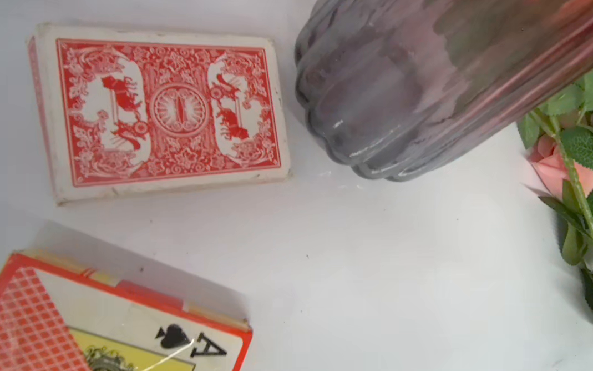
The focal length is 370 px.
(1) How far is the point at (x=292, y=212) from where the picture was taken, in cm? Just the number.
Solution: 20.1
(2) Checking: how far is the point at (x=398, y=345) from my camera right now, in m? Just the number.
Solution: 0.205
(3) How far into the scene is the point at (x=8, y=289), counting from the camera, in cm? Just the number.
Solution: 15.0
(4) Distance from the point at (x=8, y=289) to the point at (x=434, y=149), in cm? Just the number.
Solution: 15.8
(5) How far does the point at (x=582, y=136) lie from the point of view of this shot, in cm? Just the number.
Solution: 20.2
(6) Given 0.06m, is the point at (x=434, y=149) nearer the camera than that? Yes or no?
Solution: no
